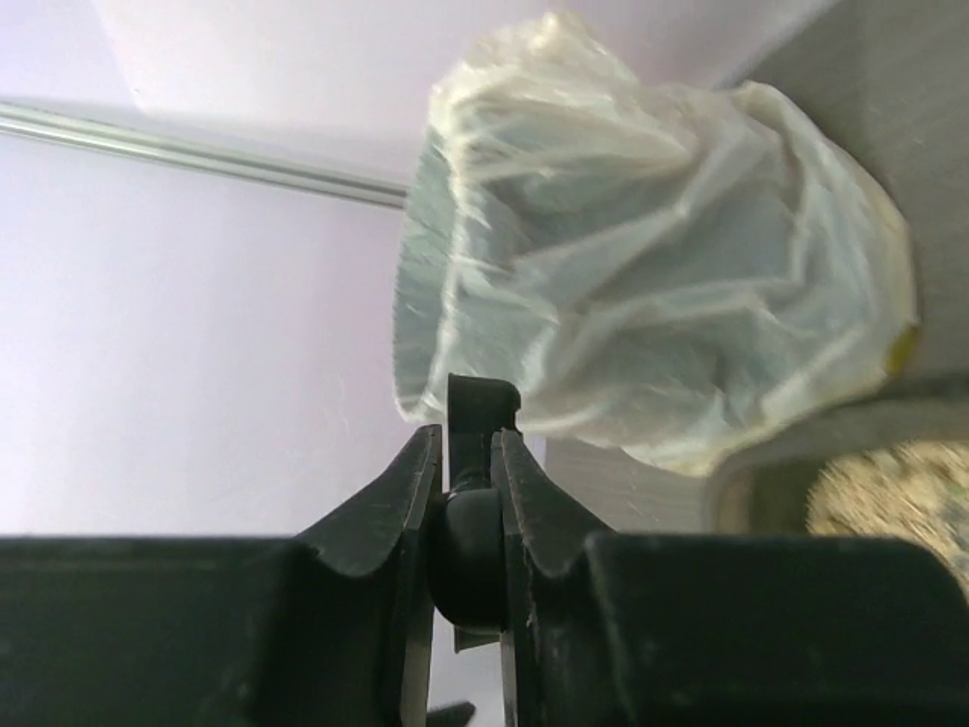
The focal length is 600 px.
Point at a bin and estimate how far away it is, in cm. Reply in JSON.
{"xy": [651, 258], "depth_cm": 35.9}
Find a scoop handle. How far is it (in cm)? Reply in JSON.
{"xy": [482, 406], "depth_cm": 21.0}
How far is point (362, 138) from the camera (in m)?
0.760
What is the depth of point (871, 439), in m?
0.336
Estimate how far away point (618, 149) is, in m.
0.352
